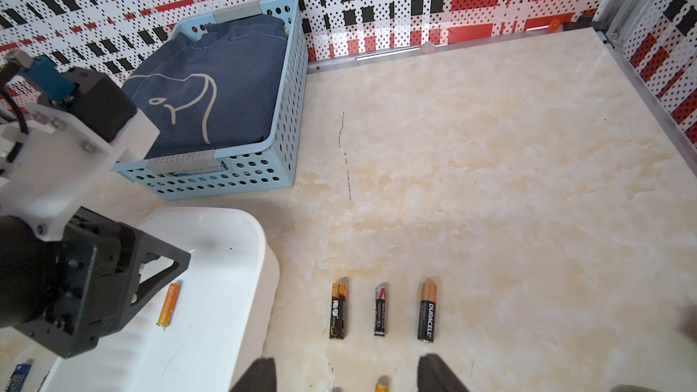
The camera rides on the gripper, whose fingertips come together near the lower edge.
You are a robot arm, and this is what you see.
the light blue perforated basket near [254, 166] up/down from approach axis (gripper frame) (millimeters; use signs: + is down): -7
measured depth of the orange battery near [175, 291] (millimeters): 305
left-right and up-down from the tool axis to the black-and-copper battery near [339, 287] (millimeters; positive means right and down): [-6, 83]
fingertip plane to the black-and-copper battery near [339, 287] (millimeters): 150
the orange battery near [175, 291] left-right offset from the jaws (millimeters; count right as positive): -195
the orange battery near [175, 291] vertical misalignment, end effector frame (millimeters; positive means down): 111
